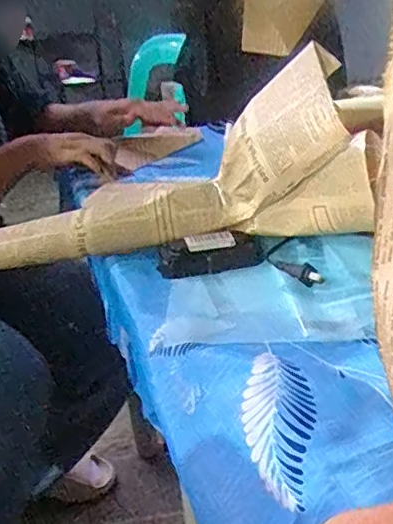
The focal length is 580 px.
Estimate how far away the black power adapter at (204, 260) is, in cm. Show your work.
Endpoints: (157, 266), (263, 249)
Physical span ≈ 11.1 cm
Span in the image = √((263 − 157)² + (266 − 249)²) = 107 px
Depth = focal length × physical span / span in the image = 580 × 11.1 / 107 = 60.2 cm
